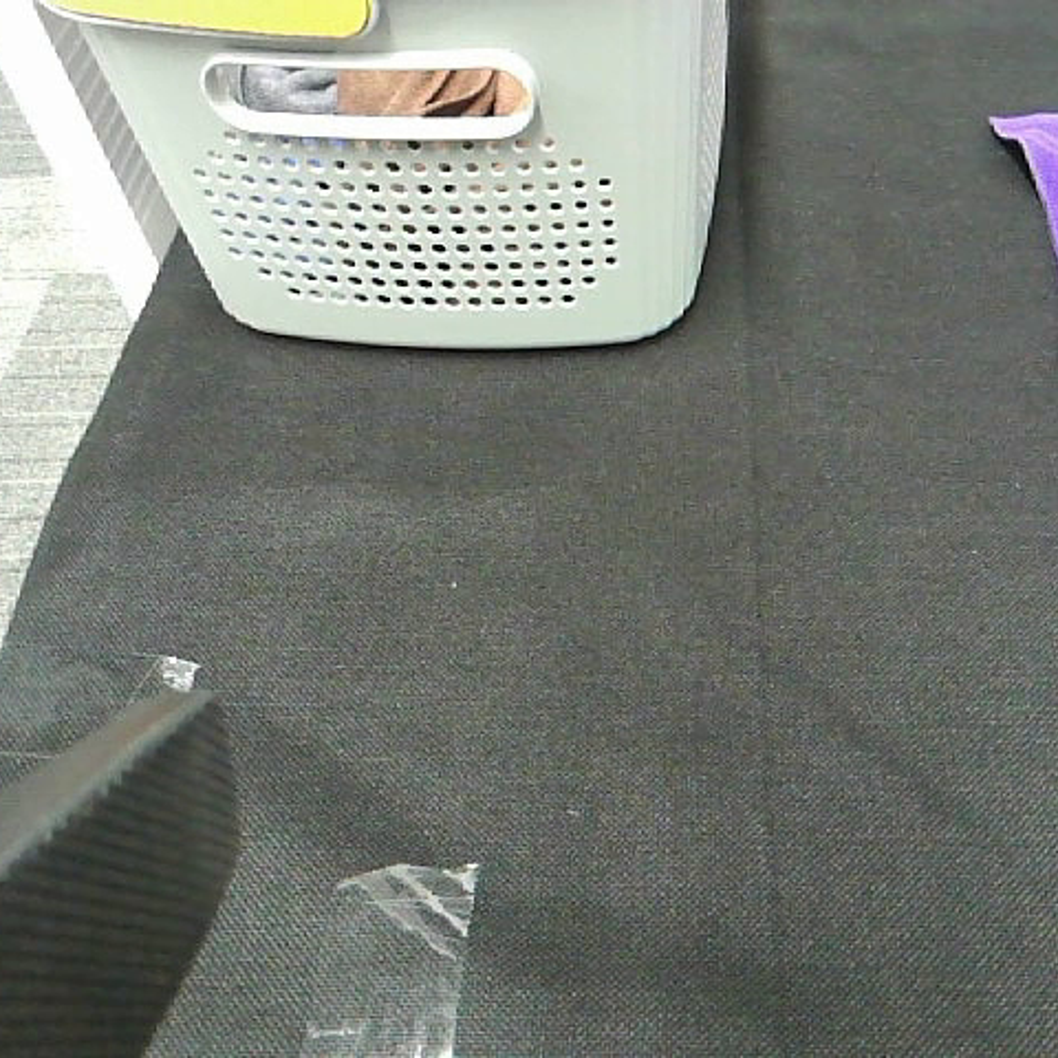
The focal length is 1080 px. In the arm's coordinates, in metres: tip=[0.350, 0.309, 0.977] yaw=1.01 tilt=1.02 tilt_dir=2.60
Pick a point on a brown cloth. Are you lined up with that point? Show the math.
Brown cloth: at (419, 91)
Spot straight below the gripper: below the image
Error right in the image ≈ -0.088 m
Error up in the image ≈ 0.300 m
Image right, in the arm's axes = (cos(yaw), sin(yaw)) = (cos(1.01), sin(1.01)) = (0.532, 0.847)
Image up, in the arm's axes = (-sin(yaw), cos(yaw)) = (-0.847, 0.532)
Move = error right × image right + error up × image up = -0.088 × (0.532, 0.847) + 0.300 × (-0.847, 0.532) = (-0.301, 0.085) m
Target = tip + move = (0.350, 0.309) + (-0.301, 0.085) = (0.049, 0.394) m
Length of the move = √((-0.301)² + 0.085²) = 0.313 m
Lined up (within 0.02 m)? 0.313 ≥ 0.02, so no
